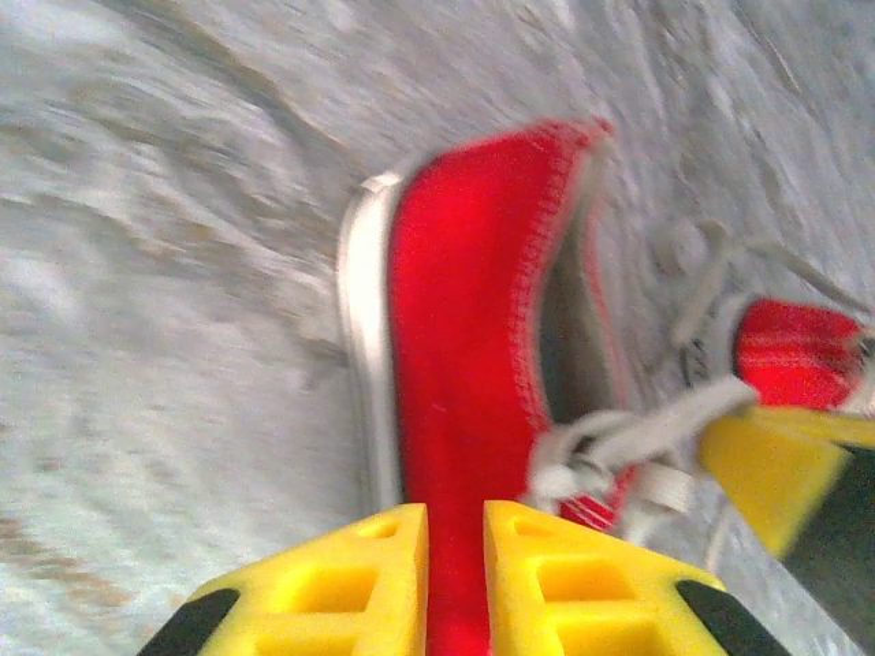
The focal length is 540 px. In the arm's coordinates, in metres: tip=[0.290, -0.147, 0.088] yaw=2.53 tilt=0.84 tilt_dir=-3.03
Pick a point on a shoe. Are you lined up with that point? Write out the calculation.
Shoe: at (803, 356)
Going straight down, the gripper lands at: (281, 467)
Error right in the image ≈ 0.220 m
Error up in the image ≈ 0.032 m
Image right, in the arm's axes = (cos(yaw), sin(yaw)) = (cos(2.53), sin(2.53)) = (-0.819, 0.574)
Image up, in the arm's axes = (-sin(yaw), cos(yaw)) = (-0.574, -0.819)
Move = error right × image right + error up × image up = 0.220 × (-0.819, 0.574) + 0.032 × (-0.574, -0.819) = (-0.199, 0.100) m
New position = tip + move = (0.290, -0.147) + (-0.199, 0.100) = (0.091, -0.047) m
Distance to move = √((-0.199)² + 0.100²) = 0.223 m
Lined up (within 0.02 m)? 0.223 ≥ 0.02, so no
